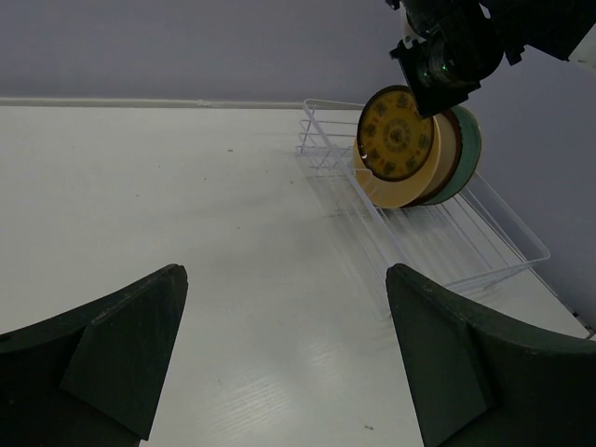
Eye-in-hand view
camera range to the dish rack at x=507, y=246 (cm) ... 78
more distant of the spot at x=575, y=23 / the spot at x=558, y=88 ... spot at x=558, y=88
